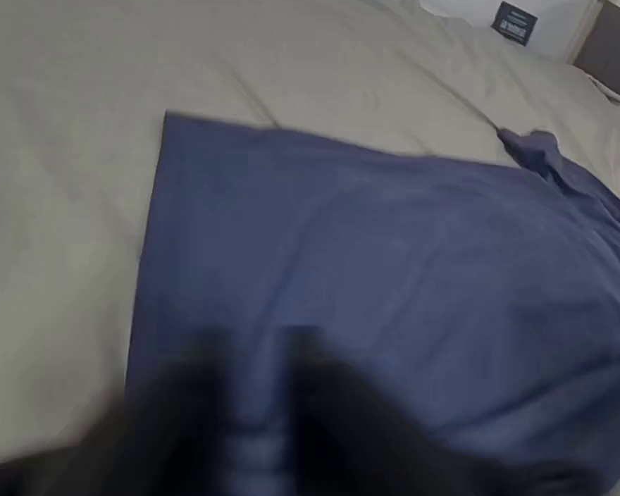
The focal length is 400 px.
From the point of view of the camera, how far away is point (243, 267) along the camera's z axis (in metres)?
0.268

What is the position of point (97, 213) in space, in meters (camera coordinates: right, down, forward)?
(-0.147, -0.020, 0.253)

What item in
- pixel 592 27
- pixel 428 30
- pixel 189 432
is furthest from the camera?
pixel 592 27

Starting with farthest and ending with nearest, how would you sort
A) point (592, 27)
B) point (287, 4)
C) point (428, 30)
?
1. point (592, 27)
2. point (428, 30)
3. point (287, 4)

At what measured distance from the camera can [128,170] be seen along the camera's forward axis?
0.282 m

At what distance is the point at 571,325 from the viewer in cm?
31.6

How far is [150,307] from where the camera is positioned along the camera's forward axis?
23.1cm

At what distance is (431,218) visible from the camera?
0.352 metres

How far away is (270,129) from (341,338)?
21.0cm

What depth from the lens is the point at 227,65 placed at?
1.357ft

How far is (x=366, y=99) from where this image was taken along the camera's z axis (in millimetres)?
465

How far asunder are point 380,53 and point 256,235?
444 mm

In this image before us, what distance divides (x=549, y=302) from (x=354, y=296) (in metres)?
0.192

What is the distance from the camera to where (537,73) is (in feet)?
2.859

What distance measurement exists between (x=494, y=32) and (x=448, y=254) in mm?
1107

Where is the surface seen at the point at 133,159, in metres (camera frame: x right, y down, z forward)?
(-0.139, -0.067, 0.290)

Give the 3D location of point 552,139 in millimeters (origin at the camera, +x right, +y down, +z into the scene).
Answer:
(375, -142, 535)

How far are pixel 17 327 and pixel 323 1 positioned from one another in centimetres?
75.9

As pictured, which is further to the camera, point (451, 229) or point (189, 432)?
point (451, 229)

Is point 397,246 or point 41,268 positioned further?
point 397,246

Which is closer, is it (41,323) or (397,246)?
(41,323)

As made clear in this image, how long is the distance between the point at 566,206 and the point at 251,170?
1.238 ft

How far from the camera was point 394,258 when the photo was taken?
1.018 feet
